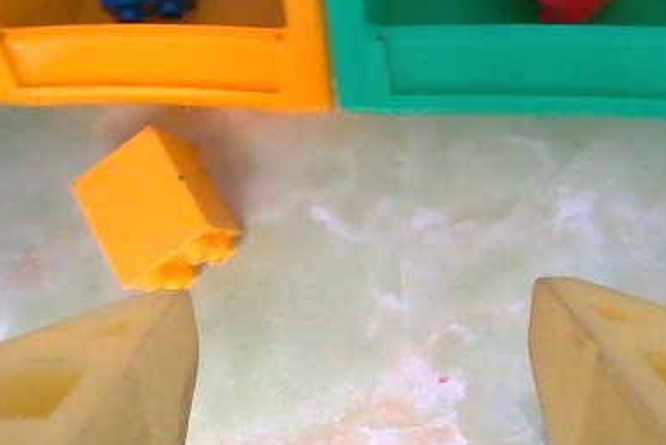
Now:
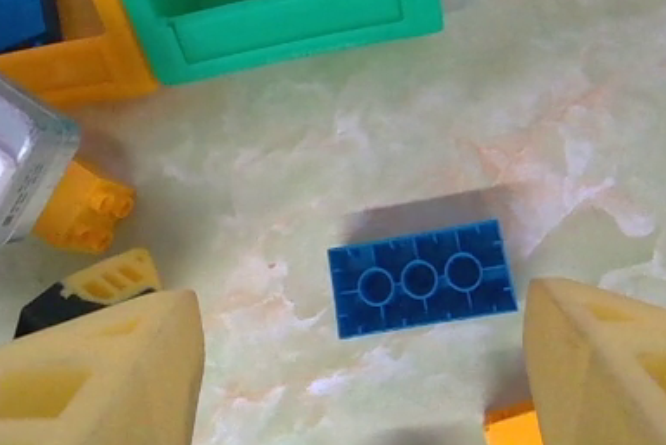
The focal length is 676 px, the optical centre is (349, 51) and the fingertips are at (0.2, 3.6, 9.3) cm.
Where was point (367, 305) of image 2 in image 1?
out of view
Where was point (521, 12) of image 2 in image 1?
out of view
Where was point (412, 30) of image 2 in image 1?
out of view
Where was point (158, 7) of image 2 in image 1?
[367, 9]
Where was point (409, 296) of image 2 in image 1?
out of view
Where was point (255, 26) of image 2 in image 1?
[499, 65]
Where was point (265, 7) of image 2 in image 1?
[522, 42]
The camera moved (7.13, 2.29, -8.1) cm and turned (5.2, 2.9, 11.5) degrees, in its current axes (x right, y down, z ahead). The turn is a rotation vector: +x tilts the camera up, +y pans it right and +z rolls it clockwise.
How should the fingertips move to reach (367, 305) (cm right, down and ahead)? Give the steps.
In image 1: out of view, so can't triangulate
Depth: about 24.6 cm
Right of the camera = (x - centre x) * depth / focal length = (367 - 349) * 24.6 / 676 = 0.7 cm
Down from the camera = (y - centre y) * depth / focal length = (305 - 51) * 24.6 / 676 = 9.2 cm
Offset = (right, down, depth) - fingertips = (0.7, 9.2, 24.6) - (0.2, 3.6, 9.3) = (0.5, 5.6, 15.3) cm
Between the fingers? no
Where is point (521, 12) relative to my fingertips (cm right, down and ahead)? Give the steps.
In image 1: out of view, so can't triangulate
Depth: about 29.3 cm
Right of the camera = (x - centre x) * depth / focal length = (521 - 349) * 29.3 / 676 = 7.5 cm
Down from the camera = (y - centre y) * depth / focal length = (12 - 51) * 29.3 / 676 = -1.7 cm
Offset = (right, down, depth) - fingertips = (7.5, -1.7, 29.3) - (0.2, 3.6, 9.3) = (7.3, -5.3, 20.0) cm
Between the fingers? no
